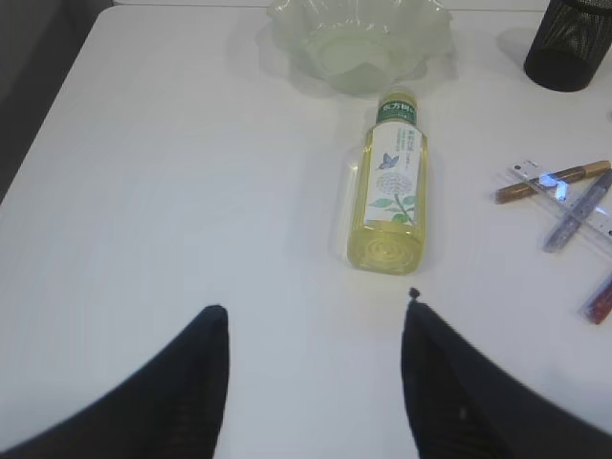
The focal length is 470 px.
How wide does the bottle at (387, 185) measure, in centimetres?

5.9 centimetres.

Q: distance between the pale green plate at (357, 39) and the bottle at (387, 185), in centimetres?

31.1 centimetres.

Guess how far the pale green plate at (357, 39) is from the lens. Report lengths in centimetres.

61.9 centimetres.

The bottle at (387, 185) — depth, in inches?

15.1 inches.

